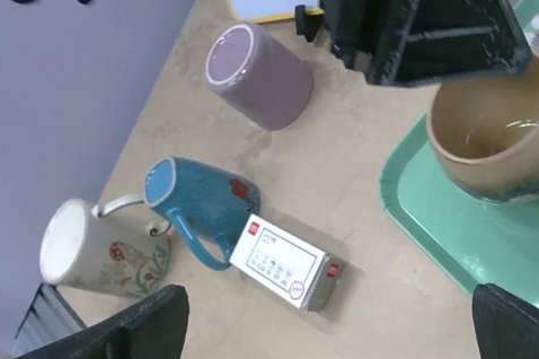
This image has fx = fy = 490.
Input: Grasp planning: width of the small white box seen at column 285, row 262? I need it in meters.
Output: 0.054
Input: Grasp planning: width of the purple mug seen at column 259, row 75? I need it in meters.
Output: 0.083
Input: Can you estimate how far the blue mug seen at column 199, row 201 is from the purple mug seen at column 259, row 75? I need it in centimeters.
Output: 14.1
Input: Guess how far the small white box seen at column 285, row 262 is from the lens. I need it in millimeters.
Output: 452
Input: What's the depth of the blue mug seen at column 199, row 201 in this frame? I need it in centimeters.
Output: 48.8
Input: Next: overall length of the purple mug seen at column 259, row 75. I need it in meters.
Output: 0.118
